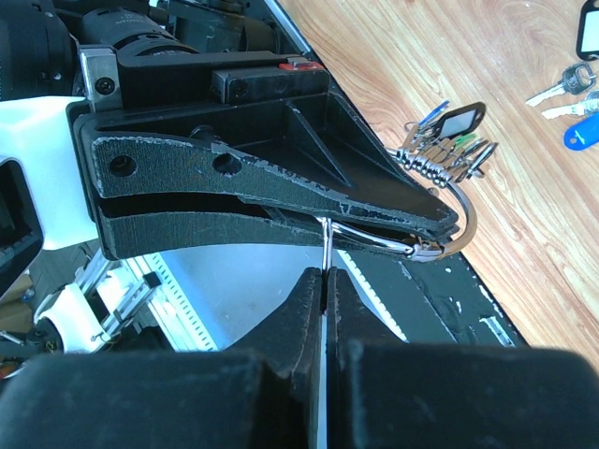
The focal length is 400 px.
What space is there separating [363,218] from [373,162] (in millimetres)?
35

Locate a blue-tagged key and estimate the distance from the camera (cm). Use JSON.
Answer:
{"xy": [596, 128], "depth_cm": 31.8}

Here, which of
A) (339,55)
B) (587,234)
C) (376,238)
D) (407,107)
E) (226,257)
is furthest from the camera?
(226,257)

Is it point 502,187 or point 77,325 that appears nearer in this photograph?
point 502,187

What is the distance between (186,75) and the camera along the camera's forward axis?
5.92 inches

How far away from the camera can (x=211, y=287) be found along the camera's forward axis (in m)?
0.69

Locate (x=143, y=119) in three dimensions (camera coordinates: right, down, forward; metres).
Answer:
(-0.050, -0.034, 0.133)

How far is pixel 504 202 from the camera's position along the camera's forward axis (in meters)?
0.38

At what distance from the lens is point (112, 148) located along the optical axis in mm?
124

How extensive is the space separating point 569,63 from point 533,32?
0.04 m

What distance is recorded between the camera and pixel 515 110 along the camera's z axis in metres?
0.35

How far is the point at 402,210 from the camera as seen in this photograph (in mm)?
140

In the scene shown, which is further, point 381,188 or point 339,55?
point 339,55

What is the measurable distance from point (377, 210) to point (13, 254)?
0.410 feet

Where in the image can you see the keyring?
(461, 223)

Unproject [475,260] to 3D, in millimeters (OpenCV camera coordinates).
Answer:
(186, 38, 411)

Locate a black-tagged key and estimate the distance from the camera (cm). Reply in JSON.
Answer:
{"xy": [594, 28], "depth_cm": 30.3}

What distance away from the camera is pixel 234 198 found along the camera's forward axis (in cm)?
15.3

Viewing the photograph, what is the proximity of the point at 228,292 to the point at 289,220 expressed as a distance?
0.54m

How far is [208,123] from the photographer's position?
0.14 metres
